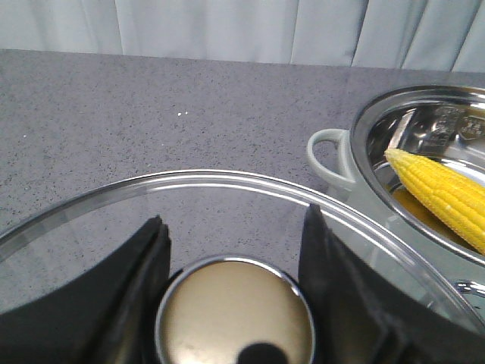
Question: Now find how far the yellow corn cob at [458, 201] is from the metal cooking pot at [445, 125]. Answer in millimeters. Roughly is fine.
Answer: 107 mm

